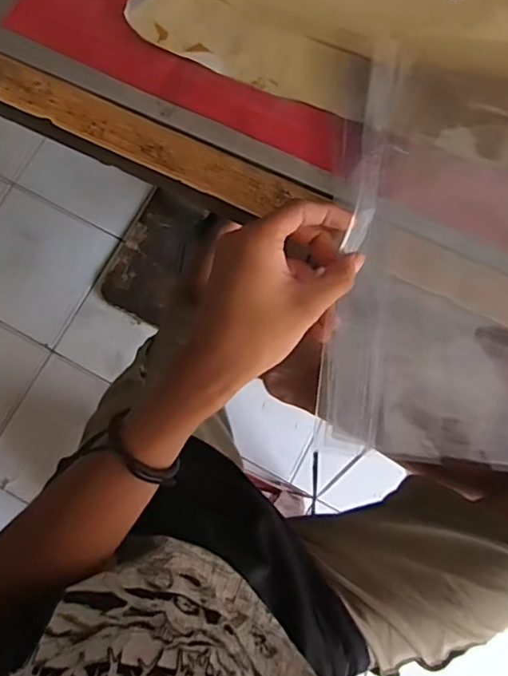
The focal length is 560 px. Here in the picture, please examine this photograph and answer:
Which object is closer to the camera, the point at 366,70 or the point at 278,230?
the point at 278,230

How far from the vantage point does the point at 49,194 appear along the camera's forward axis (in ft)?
4.17

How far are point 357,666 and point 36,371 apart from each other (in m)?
0.93

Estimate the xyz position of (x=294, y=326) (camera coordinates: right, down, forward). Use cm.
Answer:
(2.4, -0.7, 33.2)

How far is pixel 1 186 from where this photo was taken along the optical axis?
1.28 m

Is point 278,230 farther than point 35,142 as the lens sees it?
No

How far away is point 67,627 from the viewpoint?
1.048 feet

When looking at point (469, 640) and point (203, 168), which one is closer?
point (203, 168)

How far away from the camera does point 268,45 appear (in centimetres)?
40.6

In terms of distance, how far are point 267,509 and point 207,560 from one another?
0.11 metres

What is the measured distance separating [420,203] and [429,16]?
14.2 cm

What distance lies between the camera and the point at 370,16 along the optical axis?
41.1 centimetres

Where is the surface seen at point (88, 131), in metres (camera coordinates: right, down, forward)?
(-0.119, -0.148, 0.390)

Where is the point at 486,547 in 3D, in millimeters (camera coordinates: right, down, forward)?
(226, 203, 567)

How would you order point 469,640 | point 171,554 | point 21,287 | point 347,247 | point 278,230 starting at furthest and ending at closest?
point 21,287, point 469,640, point 171,554, point 347,247, point 278,230

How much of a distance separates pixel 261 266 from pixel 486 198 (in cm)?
18.0

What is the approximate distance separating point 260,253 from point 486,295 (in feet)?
0.55

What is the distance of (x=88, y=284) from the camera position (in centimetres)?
124.6

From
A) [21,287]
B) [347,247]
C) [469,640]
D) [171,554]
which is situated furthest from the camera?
[21,287]

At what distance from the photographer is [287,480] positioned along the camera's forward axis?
1.20 metres

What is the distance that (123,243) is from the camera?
49.02 inches

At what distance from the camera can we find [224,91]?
39.7cm

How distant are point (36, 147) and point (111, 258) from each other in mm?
329
